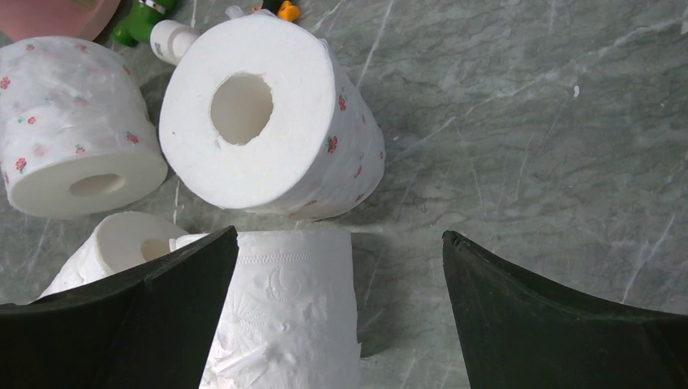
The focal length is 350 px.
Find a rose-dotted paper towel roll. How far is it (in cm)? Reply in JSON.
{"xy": [82, 162], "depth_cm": 26.0}
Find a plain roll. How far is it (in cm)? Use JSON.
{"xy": [127, 241], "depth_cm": 25.4}
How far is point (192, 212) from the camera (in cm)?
33.0
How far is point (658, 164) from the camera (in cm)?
22.4
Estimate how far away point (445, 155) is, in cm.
26.6
